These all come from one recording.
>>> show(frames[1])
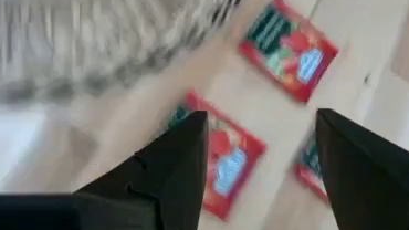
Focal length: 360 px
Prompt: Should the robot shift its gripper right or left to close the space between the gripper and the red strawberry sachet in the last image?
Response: right

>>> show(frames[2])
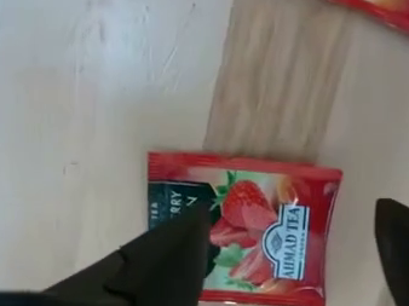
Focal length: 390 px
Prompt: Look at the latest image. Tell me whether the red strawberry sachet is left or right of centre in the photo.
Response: right

